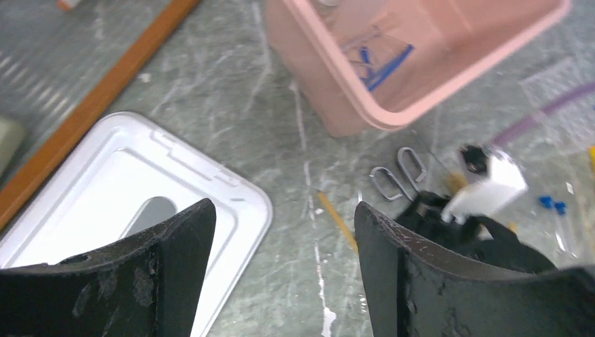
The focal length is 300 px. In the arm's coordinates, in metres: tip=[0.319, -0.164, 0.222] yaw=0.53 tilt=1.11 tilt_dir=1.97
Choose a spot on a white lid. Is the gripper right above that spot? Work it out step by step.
White lid: at (130, 168)
Going straight down, the gripper lands at: (247, 220)
Gap right in the picture ≈ -0.124 m
Gap up in the picture ≈ 0.051 m
Picture right, in the arm's axes = (cos(yaw), sin(yaw)) = (cos(0.53), sin(0.53)) = (0.863, 0.506)
Picture up, in the arm's axes = (-sin(yaw), cos(yaw)) = (-0.506, 0.863)
Move = gap right × picture right + gap up × picture up = -0.124 × (0.863, 0.506) + 0.051 × (-0.506, 0.863) = (-0.133, -0.019) m
New position = tip + move = (0.319, -0.164) + (-0.133, -0.019) = (0.186, -0.183) m
Distance to move = √((-0.133)² + (-0.019)²) = 0.134 m
Lined up (within 0.02 m)? 0.134 ≥ 0.02, so no
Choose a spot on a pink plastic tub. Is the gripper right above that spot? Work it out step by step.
Pink plastic tub: at (464, 33)
Going straight down, the gripper lands at: (247, 220)
Gap right in the picture ≈ 0.287 m
Gap up in the picture ≈ 0.263 m
Picture right, in the arm's axes = (cos(yaw), sin(yaw)) = (cos(0.53), sin(0.53)) = (0.863, 0.506)
Picture up, in the arm's axes = (-sin(yaw), cos(yaw)) = (-0.506, 0.863)
Move = gap right × picture right + gap up × picture up = 0.287 × (0.863, 0.506) + 0.263 × (-0.506, 0.863) = (0.115, 0.372) m
New position = tip + move = (0.319, -0.164) + (0.115, 0.372) = (0.434, 0.208) m
Distance to move = √(0.115² + 0.372²) = 0.389 m
Lined up (within 0.02 m)? 0.389 ≥ 0.02, so no
